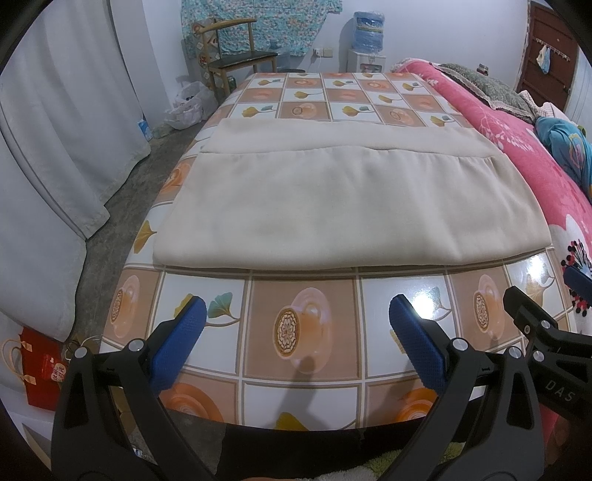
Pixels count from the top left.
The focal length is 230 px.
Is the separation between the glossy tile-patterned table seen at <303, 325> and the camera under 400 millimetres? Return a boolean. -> True
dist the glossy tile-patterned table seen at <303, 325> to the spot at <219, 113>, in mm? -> Approximately 436 millimetres.
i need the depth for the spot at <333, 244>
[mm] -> Approximately 200 millimetres.
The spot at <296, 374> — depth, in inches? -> Approximately 6.3 inches.
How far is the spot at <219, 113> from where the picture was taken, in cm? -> Approximately 40.8 centimetres.
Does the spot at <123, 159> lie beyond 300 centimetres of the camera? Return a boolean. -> False
